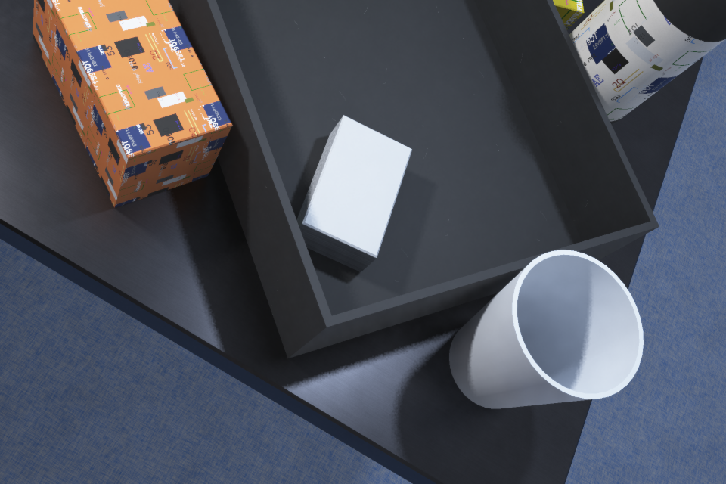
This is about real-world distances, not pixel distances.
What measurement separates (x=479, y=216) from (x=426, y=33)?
6.13 inches

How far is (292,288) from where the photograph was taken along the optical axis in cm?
49.7

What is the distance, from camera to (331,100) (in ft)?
1.993

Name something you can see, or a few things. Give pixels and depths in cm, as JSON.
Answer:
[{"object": "box", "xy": [132, 92], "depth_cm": 47.5}]

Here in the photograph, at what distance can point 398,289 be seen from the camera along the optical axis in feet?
1.879

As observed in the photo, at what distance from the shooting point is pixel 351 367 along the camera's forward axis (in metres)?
0.543

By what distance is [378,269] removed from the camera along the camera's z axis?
22.54 inches

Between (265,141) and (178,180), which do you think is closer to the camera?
(265,141)

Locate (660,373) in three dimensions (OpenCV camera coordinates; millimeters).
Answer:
(557, 247, 1578)

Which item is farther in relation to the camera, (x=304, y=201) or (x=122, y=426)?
(x=122, y=426)

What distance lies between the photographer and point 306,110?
1.957ft

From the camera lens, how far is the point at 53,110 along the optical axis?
1.743 feet

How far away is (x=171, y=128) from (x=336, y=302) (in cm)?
15.8

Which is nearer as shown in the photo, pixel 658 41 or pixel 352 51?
pixel 658 41

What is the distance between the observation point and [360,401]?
537mm

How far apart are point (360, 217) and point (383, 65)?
0.489 ft

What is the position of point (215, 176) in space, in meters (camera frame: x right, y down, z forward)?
(-0.097, -0.043, 0.556)

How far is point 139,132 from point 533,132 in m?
0.328
